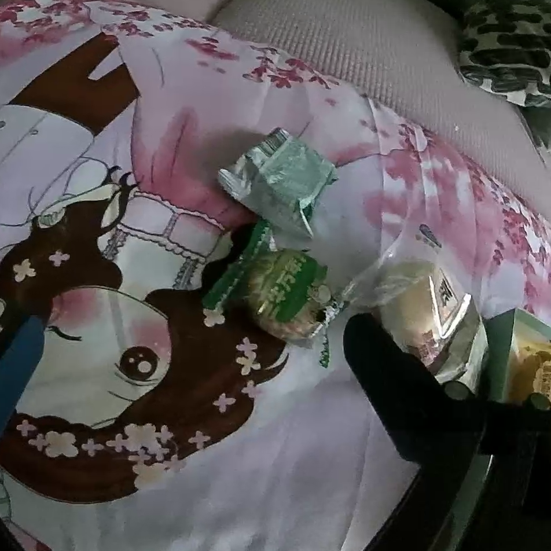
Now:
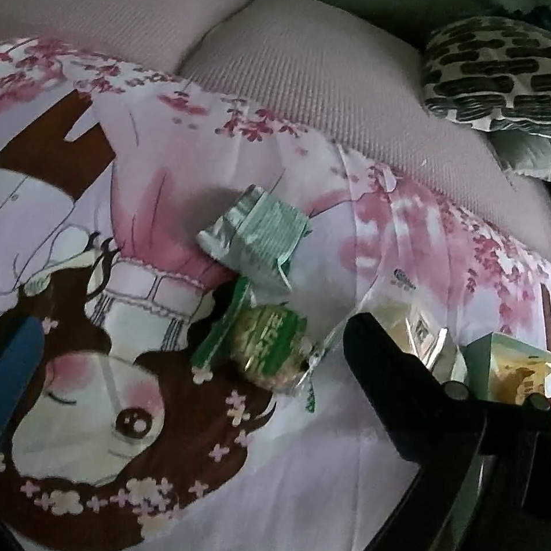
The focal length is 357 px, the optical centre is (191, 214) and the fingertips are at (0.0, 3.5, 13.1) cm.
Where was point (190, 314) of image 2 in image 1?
[206, 254]
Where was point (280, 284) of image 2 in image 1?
[301, 229]
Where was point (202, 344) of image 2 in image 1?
[216, 285]
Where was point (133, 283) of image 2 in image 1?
[149, 219]
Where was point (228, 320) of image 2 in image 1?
[245, 263]
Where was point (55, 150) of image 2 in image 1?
[78, 88]
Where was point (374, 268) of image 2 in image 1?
[400, 224]
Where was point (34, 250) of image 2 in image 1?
[50, 183]
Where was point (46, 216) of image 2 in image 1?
[65, 150]
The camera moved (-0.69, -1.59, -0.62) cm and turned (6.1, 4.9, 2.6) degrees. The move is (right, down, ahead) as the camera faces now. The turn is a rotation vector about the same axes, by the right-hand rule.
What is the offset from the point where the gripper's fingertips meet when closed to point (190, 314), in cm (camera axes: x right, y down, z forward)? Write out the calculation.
Match in image 1: (206, 254)
Lens distortion: too large to triangulate
Depth by eye: about 21.3 cm
Right of the camera = (x - centre x) * depth / focal length = (190 - 191) * 21.3 / 357 = -0.1 cm
Down from the camera = (y - centre y) * depth / focal length = (314 - 214) * 21.3 / 357 = 6.0 cm
Offset = (right, down, depth) - fingertips = (-0.1, 6.0, 21.3) - (0.0, 3.5, 13.1) = (-0.1, 2.5, 8.2) cm
Between the fingers? no
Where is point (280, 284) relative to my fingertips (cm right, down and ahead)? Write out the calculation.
Match in image 1: (301, 229)
Lens distortion: too large to triangulate
Depth by eye: about 21.6 cm
Right of the camera: about 5.6 cm
Down from the camera: about 4.4 cm
Offset = (right, down, depth) - fingertips = (5.6, 4.4, 21.6) - (0.0, 3.5, 13.1) = (5.6, 0.9, 8.5) cm
Between the fingers? no
